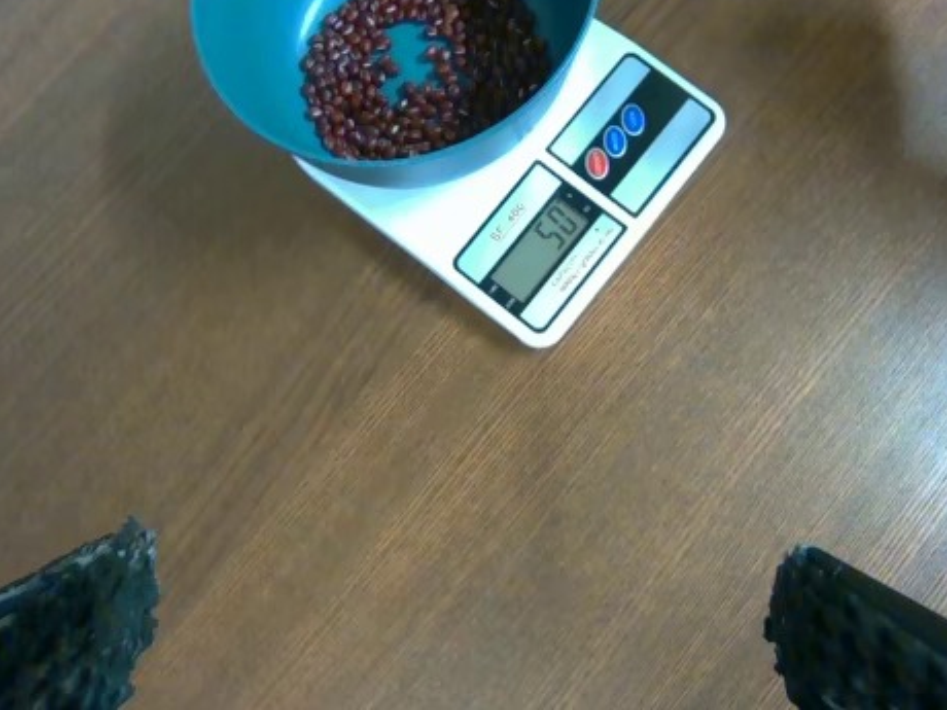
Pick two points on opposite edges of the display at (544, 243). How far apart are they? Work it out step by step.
Actual span ≈ 5.1 cm
Opposite edges: (506, 289), (574, 208)
Span in pixels = √((574 - 506)² + (289 - 208)²) = 106 px
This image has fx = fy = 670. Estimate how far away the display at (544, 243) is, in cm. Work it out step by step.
Distance = focal length × actual span / span in pixels = 670 × 5.1 / 106 = 32.2 cm
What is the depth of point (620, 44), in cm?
33.6
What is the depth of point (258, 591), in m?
0.32
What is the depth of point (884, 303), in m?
0.32
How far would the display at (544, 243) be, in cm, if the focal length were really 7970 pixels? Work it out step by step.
Distance = focal length × actual span / span in pixels = 7970 × 5.1 / 106 = 383.5 cm
